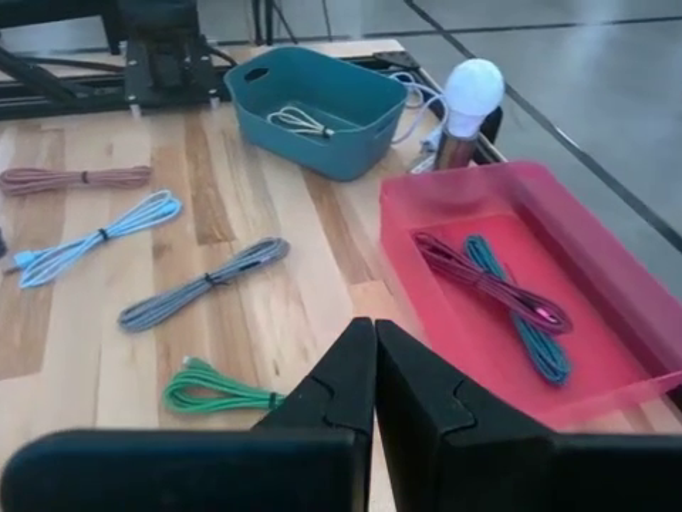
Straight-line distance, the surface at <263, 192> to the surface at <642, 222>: 2.01 m.
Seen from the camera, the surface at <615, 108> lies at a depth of 2.70 m.
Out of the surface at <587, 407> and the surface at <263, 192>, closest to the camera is the surface at <587, 407>.
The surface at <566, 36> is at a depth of 3.42 m.
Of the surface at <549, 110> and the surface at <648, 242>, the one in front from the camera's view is the surface at <648, 242>.
